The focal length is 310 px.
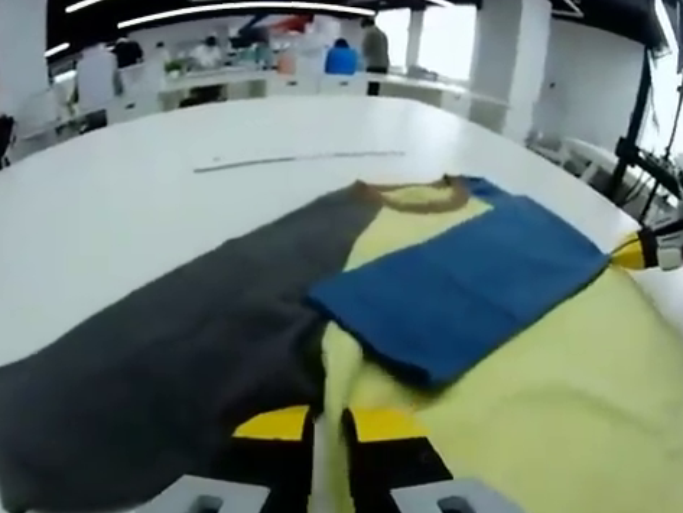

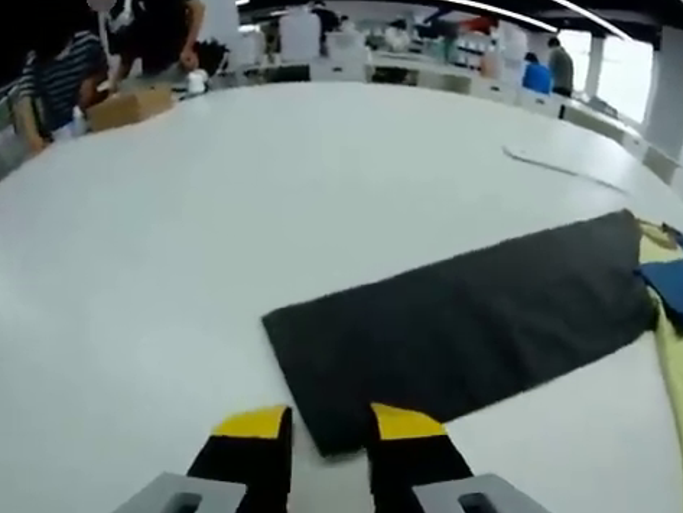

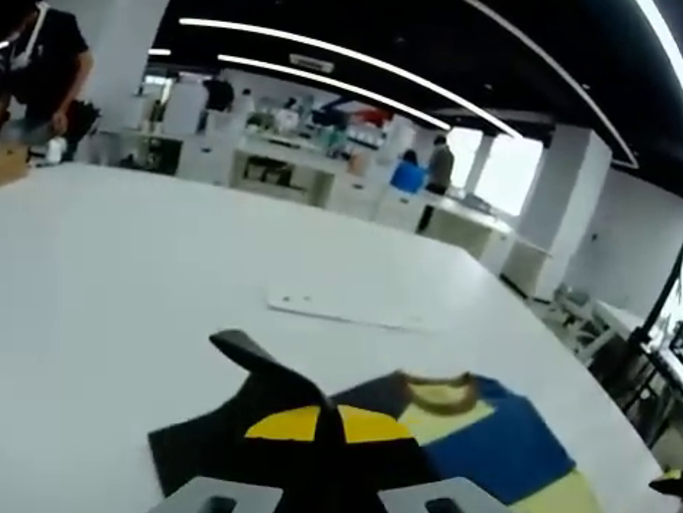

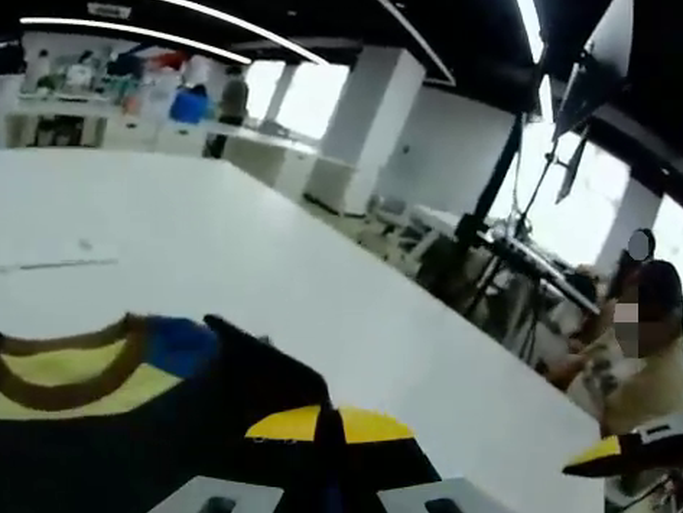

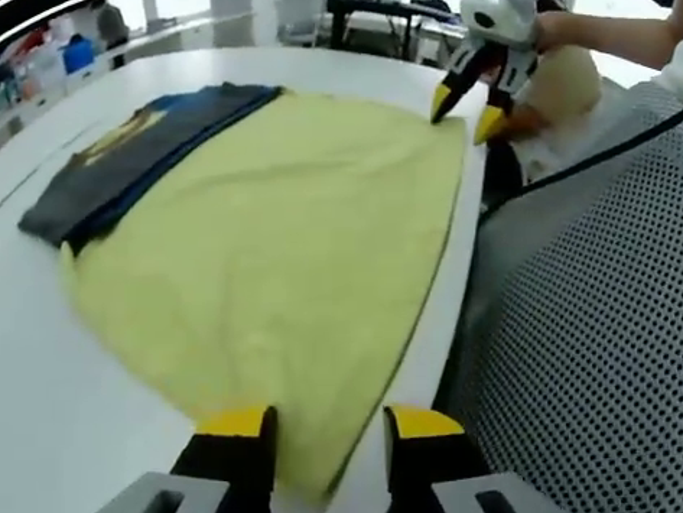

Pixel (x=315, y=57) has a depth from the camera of 540 mm.
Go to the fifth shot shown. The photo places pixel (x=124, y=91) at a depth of 469 mm.
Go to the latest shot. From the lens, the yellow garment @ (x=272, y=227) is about 191 mm away.
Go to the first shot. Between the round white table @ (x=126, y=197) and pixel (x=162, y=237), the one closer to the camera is pixel (x=162, y=237).
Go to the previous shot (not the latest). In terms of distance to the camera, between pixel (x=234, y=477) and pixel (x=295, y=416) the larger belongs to pixel (x=295, y=416).
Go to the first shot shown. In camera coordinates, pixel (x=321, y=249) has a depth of 212 mm.
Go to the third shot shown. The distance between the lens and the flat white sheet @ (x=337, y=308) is 460 mm.
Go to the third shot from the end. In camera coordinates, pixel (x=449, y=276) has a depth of 786 mm.
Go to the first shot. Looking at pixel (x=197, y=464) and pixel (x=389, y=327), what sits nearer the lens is pixel (x=197, y=464).
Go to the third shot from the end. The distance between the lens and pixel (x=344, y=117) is 5508 mm.
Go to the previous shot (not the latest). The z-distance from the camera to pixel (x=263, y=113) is 5192 mm.
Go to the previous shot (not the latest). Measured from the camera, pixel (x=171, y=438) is 132 mm away.
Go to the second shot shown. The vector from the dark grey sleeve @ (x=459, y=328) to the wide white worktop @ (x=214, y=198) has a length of 265 mm.
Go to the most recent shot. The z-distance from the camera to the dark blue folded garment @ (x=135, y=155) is 254 mm.
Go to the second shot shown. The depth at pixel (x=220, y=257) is 222 mm.
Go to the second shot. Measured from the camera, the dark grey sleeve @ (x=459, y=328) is 163 mm away.
